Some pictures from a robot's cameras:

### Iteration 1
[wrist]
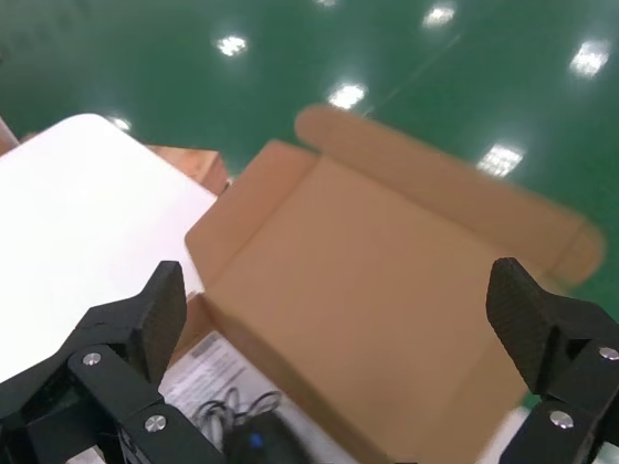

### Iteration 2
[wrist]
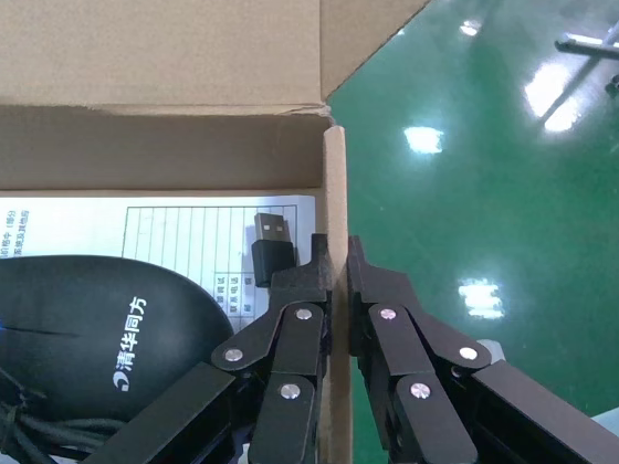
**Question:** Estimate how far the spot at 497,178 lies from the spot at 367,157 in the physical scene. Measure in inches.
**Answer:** Roughly 15.2 in in a straight line.

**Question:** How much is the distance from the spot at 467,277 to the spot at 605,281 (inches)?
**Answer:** I'd say 16.0 in.

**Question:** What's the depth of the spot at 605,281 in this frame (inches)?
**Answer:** The spot at 605,281 sits about 48.7 in away.

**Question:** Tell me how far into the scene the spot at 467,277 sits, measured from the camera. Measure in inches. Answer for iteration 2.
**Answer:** Estimated at 44.9 in.

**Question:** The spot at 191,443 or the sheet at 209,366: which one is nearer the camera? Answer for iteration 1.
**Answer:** Should be the spot at 191,443.

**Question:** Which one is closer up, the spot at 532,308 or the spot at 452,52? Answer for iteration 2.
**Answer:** The spot at 532,308, by the look of it.

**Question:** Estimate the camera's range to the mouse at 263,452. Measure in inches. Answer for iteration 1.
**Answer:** The mouse at 263,452 sits about 14.7 in away.

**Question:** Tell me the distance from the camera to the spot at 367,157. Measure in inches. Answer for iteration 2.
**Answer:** That's 50.1 in.

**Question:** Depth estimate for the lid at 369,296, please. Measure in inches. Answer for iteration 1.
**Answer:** The lid at 369,296 sits about 15.7 in away.

